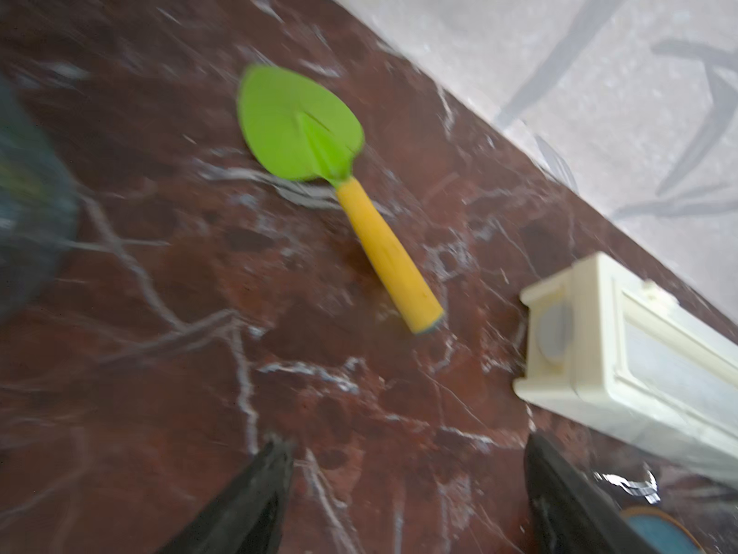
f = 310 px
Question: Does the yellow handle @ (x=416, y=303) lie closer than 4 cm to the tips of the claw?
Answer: no

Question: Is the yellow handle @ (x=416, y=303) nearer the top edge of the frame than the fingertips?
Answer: yes

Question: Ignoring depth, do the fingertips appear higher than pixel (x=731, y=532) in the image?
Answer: yes

